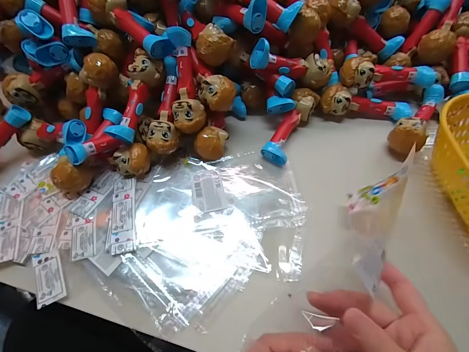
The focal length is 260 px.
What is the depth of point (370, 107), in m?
0.372
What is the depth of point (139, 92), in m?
0.320
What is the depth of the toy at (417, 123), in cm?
36.5
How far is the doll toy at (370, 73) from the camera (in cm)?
37.2
